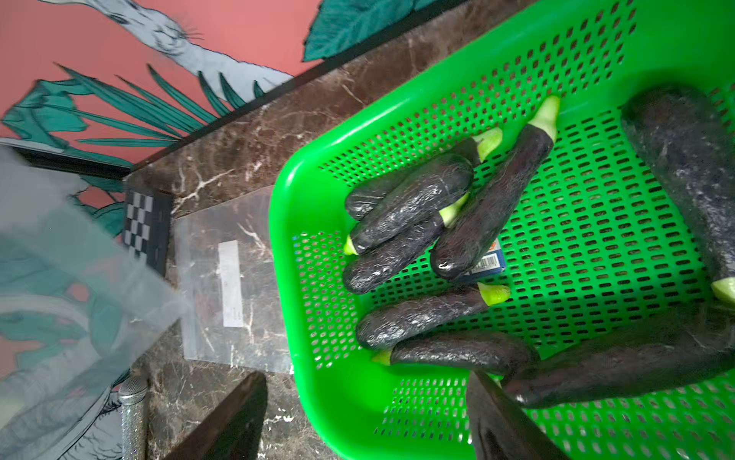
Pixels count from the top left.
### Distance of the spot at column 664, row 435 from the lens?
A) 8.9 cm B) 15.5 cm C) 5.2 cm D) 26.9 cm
B

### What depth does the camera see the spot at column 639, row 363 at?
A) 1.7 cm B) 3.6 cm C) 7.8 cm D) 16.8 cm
D

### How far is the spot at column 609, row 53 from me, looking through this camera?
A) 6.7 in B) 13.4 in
A

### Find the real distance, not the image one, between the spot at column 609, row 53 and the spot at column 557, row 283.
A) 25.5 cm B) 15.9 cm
B

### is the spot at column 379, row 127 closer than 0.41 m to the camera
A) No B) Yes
B

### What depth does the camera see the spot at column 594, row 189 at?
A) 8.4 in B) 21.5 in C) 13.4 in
A

